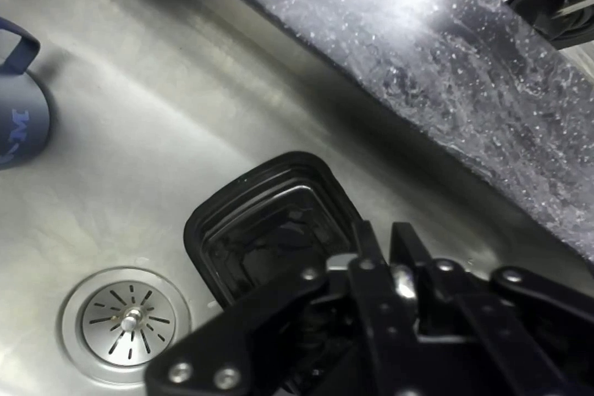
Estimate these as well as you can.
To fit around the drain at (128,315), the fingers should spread 9 centimeters.
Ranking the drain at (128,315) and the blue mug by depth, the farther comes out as the drain.
